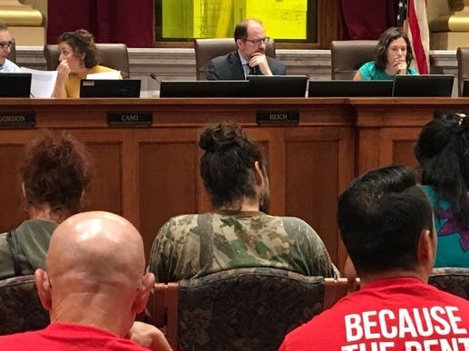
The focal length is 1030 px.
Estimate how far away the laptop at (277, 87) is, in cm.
487.1
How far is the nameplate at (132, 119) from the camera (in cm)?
463.7
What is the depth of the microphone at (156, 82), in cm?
596.1
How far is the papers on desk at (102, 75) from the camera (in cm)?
574.6
